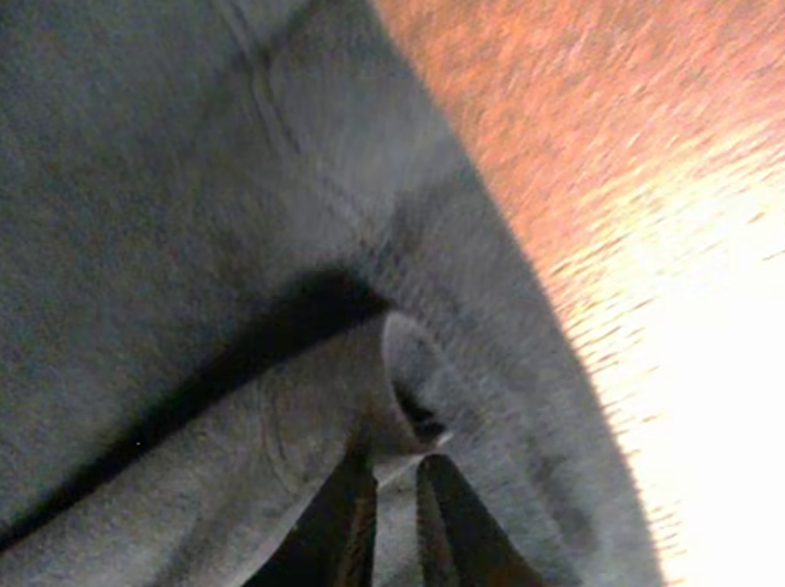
tool-frame planar fingertip move to the cloth at pixel (164,181) (mm; use signs: + is right and down): [-46, -42]
the cloth at pixel (164,181) offset from fingertips along pointing direction (mm): 36
